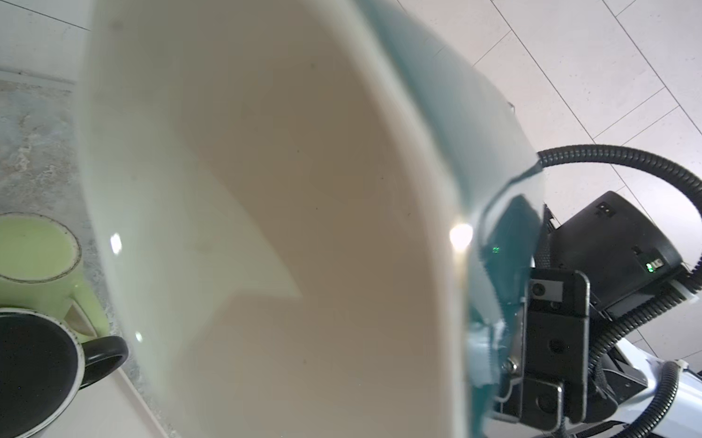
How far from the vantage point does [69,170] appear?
0.406 m

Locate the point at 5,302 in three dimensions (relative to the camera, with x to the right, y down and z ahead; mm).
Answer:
(-226, 51, 212)

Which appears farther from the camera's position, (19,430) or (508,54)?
(508,54)

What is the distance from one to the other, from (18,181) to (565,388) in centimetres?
51.9

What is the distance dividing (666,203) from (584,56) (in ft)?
0.937

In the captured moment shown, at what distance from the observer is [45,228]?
244 millimetres

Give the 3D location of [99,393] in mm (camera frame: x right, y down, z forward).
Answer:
(-231, 151, 290)

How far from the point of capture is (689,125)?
52.1 centimetres

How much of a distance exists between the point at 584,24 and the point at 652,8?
9.6 centimetres

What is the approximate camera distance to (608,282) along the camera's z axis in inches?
7.01

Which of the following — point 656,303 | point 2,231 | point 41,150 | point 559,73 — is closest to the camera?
point 656,303

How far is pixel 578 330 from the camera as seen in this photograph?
0.136m

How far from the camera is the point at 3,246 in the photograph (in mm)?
219

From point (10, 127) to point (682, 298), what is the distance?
0.635 m

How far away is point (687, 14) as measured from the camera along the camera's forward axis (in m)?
0.504

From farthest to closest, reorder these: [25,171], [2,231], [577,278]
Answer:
[25,171], [2,231], [577,278]

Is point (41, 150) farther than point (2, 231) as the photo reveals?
Yes

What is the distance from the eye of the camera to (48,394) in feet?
0.641

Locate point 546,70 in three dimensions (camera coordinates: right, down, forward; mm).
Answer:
(359, -253, 578)

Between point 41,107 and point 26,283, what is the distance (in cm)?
33.3

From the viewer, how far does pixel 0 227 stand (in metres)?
0.224

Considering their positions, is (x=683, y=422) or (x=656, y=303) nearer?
(x=656, y=303)

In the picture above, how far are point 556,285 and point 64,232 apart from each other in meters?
0.337
